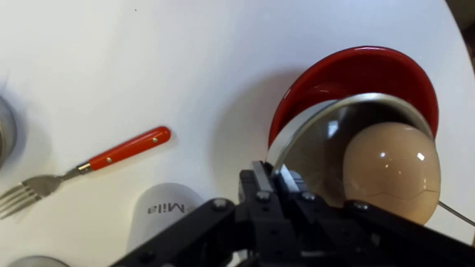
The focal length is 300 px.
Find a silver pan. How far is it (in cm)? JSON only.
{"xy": [313, 158], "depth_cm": 18.5}
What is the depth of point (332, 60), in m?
0.253
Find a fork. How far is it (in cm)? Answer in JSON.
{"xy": [109, 160], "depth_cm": 30.6}
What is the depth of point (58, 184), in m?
0.317
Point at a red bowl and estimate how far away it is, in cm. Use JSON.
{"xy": [375, 74], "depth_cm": 27.9}
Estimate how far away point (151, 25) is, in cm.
27.8
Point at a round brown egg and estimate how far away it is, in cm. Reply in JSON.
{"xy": [392, 169], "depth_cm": 15.4}
